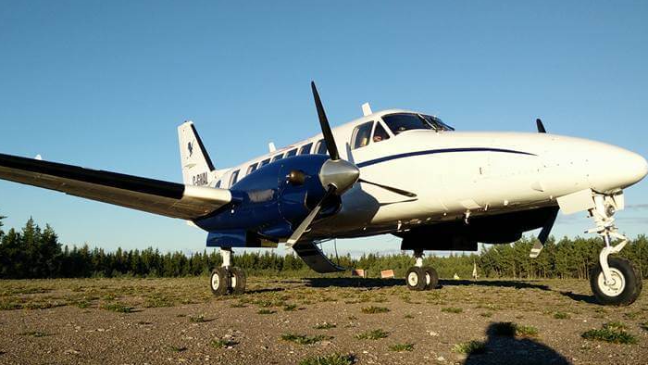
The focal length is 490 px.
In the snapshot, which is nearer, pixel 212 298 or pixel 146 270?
pixel 212 298

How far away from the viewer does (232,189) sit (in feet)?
38.8

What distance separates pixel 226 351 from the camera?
5492 mm

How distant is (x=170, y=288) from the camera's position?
18.7m

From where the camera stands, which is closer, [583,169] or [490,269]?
[583,169]

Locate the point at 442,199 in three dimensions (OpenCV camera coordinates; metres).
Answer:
(2.46, 0.36, 10.51)

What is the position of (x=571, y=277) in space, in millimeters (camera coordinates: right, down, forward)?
(21502, 8324, 44679)

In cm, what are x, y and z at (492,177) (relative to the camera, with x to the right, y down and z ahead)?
(316, -9, 958)

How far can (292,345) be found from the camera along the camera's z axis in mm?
5981

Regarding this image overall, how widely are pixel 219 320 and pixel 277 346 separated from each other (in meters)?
2.54

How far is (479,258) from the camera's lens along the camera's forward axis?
5041cm

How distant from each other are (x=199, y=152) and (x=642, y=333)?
17.4 meters

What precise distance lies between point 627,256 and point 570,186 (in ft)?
135

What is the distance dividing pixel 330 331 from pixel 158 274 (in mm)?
51163

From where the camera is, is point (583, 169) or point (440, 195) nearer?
point (583, 169)

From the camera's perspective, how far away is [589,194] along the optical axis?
898 centimetres

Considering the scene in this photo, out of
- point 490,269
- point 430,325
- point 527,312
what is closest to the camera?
point 430,325

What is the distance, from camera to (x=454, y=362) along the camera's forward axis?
16.6ft

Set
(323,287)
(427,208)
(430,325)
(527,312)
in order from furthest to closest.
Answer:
(323,287), (427,208), (527,312), (430,325)

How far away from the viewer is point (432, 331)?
6.96m

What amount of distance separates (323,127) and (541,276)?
43.1 metres

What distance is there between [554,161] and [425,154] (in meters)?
2.49

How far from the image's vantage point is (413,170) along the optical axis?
1067 cm
